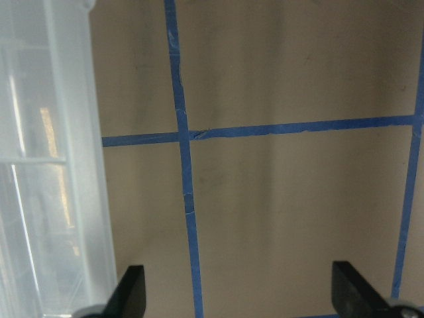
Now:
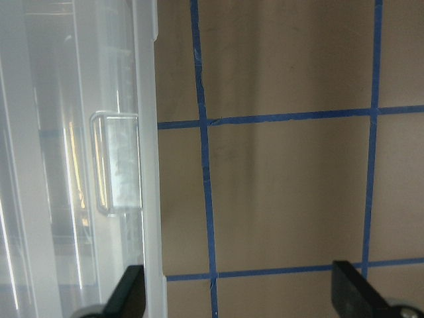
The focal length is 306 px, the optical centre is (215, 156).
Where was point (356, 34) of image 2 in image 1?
[401, 10]
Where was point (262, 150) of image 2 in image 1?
[264, 172]
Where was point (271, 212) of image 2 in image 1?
[276, 252]
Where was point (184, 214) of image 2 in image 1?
[160, 256]
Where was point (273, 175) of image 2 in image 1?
[279, 204]
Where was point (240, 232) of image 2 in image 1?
[234, 276]
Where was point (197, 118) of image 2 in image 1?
[175, 129]
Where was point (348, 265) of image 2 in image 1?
on the gripper
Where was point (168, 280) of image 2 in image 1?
out of view
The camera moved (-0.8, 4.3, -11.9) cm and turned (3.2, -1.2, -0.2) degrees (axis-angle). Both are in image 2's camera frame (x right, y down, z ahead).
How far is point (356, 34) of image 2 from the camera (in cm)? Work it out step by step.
Match in image 1: (401, 10)
Lens distortion: small
With the camera's turn undone = (401, 10) rotated by (-3.2, 1.2, 0.2) degrees = (406, 29)
Parallax in x = 406 - 356 = 50 px
Pixels from centre = 406 - 215 = 191 px
Depth = (focal length · move right - pixels from centre · move ahead) / parallax = (306 · (-0.8) - 191 · (-11.9)) / 50 = (-244.8 - (-2272.9)) / 50 = 2028.1 / 50 = 40.6 cm
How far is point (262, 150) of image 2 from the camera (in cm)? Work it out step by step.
Match in image 1: (264, 172)
Lens distortion: small
With the camera's turn undone = (264, 172) rotated by (-3.2, 1.2, 0.2) degrees = (271, 189)
Parallax in y = 189 - 150 = 39 px
Pixels from centre = 189 - 156 = 33 px
Depth = (focal length · move down - pixels from centre · move ahead) / parallax = (306 · 4.3 - 33 · (-11.9)) / 39 = (1315.8 - (-392.7)) / 39 = 1708.5 / 39 = 43.8 cm
